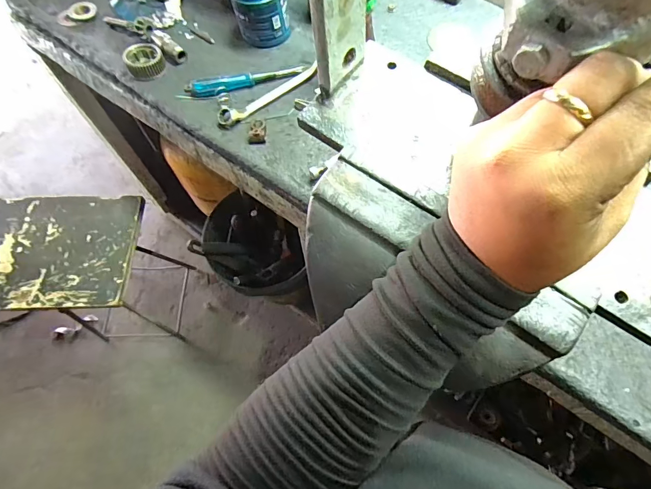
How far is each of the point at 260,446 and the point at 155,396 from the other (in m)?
1.275

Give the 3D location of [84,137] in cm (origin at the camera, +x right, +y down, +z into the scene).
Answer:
(-98.9, -44.5, 170.0)

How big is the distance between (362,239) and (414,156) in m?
0.081

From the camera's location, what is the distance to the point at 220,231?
1.036 m

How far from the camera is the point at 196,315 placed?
1357mm

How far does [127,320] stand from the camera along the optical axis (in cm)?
135.7

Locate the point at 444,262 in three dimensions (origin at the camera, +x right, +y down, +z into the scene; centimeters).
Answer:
(6.0, 0.9, 18.7)

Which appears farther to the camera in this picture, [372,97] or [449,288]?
[372,97]

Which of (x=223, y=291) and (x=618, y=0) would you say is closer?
(x=618, y=0)

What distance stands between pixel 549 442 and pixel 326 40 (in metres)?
1.076

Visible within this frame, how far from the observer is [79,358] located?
1.376 m

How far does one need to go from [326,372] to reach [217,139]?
0.515 m

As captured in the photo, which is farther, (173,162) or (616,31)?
(173,162)

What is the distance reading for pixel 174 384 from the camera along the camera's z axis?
1331mm

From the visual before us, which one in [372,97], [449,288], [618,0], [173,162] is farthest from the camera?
[173,162]

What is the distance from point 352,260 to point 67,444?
4.875ft

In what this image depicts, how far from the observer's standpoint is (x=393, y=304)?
0.661 feet

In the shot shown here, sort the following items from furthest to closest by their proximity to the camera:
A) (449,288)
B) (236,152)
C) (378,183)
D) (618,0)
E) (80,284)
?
(80,284)
(236,152)
(378,183)
(449,288)
(618,0)

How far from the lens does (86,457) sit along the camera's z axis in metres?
1.368

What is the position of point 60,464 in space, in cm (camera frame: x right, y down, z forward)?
(-82.7, 69.5, 130.1)

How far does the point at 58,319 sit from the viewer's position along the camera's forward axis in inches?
54.58

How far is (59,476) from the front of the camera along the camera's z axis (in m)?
1.295

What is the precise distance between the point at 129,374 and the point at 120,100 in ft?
2.902
